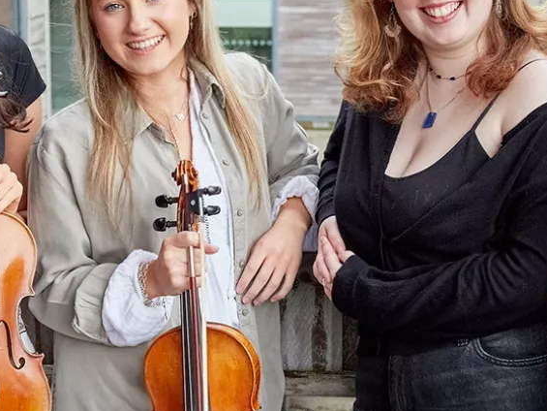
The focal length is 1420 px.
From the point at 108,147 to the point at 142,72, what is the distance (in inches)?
5.4

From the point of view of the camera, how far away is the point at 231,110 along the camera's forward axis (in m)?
2.44

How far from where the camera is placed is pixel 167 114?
242 cm

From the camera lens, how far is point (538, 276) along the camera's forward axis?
2173mm

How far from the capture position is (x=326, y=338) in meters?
2.76

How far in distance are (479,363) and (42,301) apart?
28.0 inches

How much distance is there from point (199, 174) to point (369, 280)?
1.15 feet

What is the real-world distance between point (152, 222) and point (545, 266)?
25.5 inches

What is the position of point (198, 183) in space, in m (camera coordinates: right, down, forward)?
(-0.12, -0.04, 2.34)

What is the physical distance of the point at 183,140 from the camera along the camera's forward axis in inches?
95.1

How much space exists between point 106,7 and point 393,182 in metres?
0.55

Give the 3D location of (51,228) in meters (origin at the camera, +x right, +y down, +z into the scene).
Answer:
(-0.36, 0.04, 2.35)

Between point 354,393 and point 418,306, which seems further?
point 354,393

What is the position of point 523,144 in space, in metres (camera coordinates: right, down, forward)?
(0.39, -0.09, 2.19)

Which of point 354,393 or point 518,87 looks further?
point 354,393

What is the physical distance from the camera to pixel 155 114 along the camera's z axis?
2.42 metres

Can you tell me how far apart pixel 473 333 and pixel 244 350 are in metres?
0.36

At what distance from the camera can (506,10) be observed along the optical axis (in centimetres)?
234

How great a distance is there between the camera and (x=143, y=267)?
2.27 m

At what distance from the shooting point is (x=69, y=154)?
2.35m
